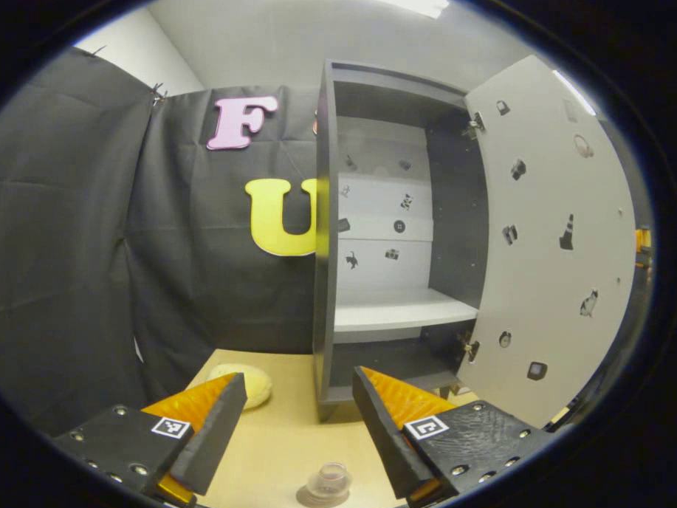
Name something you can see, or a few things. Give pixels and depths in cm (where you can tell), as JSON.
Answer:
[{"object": "table", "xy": [278, 438]}, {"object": "cabinet", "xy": [337, 231], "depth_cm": 37.9}, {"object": "coaster", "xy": [322, 503]}]

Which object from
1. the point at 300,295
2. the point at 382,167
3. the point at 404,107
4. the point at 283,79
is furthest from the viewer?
the point at 283,79

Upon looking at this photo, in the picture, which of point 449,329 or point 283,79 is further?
point 283,79

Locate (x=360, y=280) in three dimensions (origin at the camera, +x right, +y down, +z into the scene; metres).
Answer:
(0.068, 0.089, 0.706)

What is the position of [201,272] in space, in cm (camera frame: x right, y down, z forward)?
(-48.8, 7.7, 73.8)

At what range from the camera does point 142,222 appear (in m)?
0.664

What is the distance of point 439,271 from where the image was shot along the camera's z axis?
0.672 metres

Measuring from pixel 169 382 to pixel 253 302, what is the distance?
2.173 feet

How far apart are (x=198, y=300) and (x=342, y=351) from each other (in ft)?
1.807

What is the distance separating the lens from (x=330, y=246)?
1.251ft

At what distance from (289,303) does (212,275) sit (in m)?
0.299

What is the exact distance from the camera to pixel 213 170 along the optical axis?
754 millimetres

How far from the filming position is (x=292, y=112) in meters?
0.862

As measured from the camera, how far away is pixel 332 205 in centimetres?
37.0

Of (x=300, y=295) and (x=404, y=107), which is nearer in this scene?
(x=404, y=107)

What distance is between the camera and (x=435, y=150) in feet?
2.156

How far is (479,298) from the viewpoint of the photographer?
0.476 m

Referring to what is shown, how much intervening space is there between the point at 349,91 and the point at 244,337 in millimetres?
956
